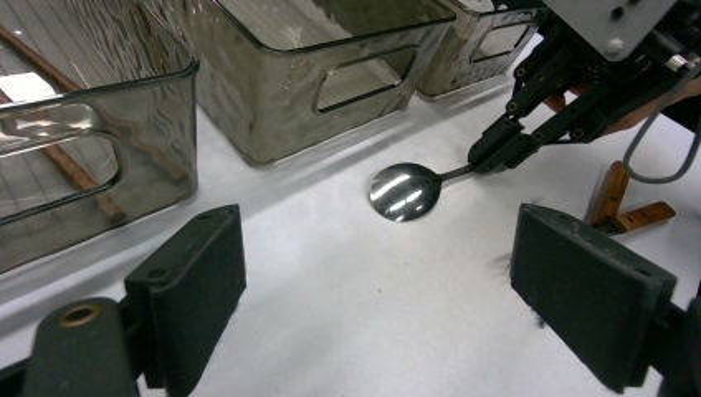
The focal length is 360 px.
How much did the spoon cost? The photo can't show what the spoon cost.
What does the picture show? A robot gripper holds a metal spoon over a white surface near clear, smoky plastic bins, with another gripper's dark jaws in the foreground.
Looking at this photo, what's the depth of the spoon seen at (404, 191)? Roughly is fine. 23 cm
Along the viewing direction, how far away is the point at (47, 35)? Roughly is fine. 22 cm
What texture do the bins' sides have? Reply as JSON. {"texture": "rippled"}
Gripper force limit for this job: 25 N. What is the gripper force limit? The gripper force limit is 25 N.
